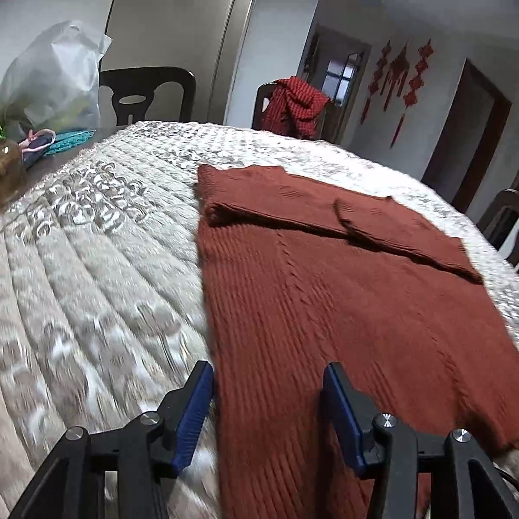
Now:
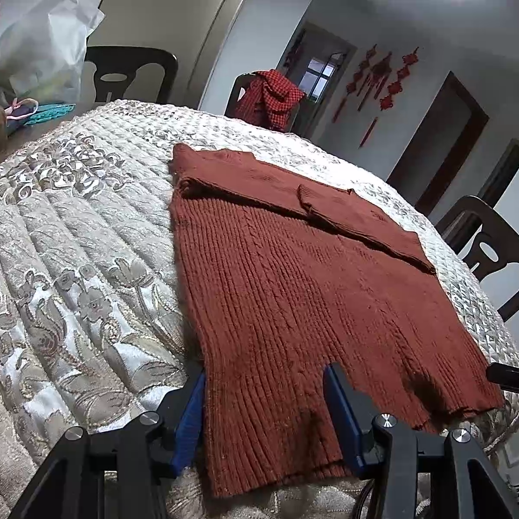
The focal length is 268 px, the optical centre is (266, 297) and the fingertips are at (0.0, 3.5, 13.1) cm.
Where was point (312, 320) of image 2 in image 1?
[358, 362]
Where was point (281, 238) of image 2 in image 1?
[321, 264]
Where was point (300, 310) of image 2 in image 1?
[344, 351]
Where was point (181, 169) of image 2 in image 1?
[207, 193]
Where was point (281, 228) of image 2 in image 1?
[320, 252]
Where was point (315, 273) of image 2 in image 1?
[360, 303]
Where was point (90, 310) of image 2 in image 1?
[112, 365]
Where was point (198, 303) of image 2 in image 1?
[230, 354]
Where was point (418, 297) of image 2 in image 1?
[467, 313]
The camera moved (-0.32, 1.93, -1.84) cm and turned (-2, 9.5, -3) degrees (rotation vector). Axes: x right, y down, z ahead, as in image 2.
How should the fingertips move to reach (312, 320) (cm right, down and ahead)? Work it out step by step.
Same point in image 1: (358, 362)
Lens distortion: too large to triangulate
Depth by eye ≈ 16.3 cm
Right of the camera = (x - centre x) × depth / focal length = (312 - 266) × 16.3 / 268 = 2.8 cm
Down from the camera = (y - centre y) × depth / focal length = (320 - 297) × 16.3 / 268 = 1.4 cm
From the fingertips = (right, down, depth) - fingertips = (2.8, 1.4, 16.3) - (0.0, 3.5, 13.1) = (2.8, -2.1, 3.2) cm
Is that point where the fingertips would close? no
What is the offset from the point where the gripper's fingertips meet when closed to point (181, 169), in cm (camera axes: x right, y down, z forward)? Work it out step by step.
Same point in image 1: (207, 193)
Lens distortion: too large to triangulate
Depth by eye ≈ 23.8 cm
Right of the camera ≈ -8.6 cm
Down from the camera ≈ -12.9 cm
From the fingertips = (right, down, depth) - fingertips = (-8.6, -12.9, 23.8) - (0.0, 3.5, 13.1) = (-8.6, -16.4, 10.7) cm
Is that point where the fingertips would close? no
